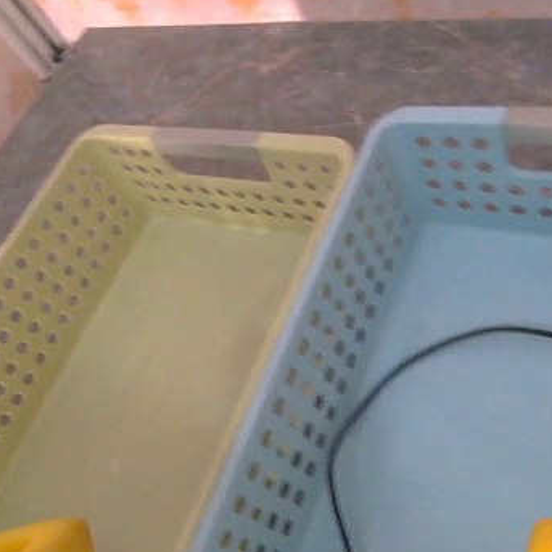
Query: Starting from the middle of the photo, should the arm slide left or right to touch the yellow basket at (x=82, y=390)?
Result: Left
Query: Does moving the yellow basket at (x=82, y=390) to the image centre require decreasing its x-coordinate?
Result: No
